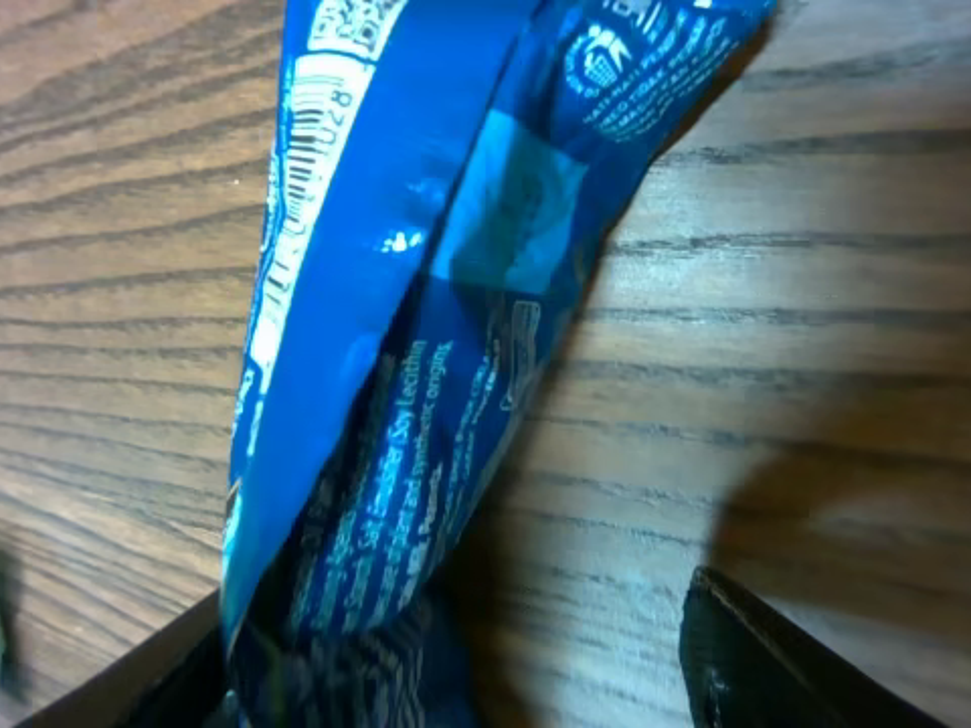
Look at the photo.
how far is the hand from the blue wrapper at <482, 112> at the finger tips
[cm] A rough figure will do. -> 7 cm
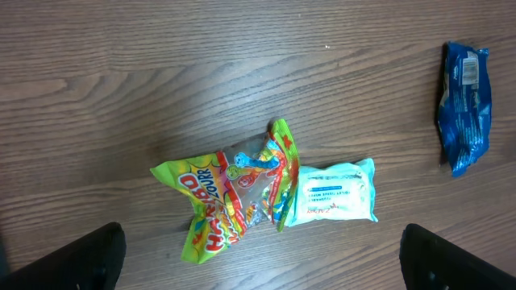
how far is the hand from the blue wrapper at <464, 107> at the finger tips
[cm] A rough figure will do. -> 40 cm
